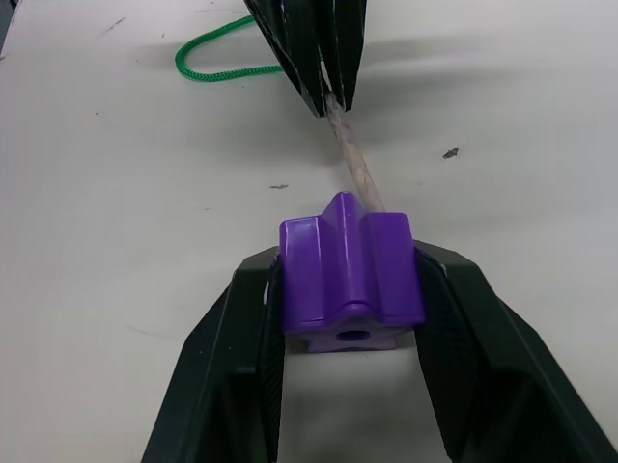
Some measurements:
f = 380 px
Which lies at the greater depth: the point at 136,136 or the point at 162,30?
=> the point at 162,30
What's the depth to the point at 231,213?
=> ~0.11 m
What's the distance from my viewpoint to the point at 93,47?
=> ~0.15 m
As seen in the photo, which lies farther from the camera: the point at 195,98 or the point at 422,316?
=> the point at 195,98
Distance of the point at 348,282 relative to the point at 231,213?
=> ~0.05 m
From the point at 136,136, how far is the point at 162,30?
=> ~0.06 m
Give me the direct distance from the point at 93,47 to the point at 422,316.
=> ~0.16 m
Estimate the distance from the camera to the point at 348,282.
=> ~0.07 m
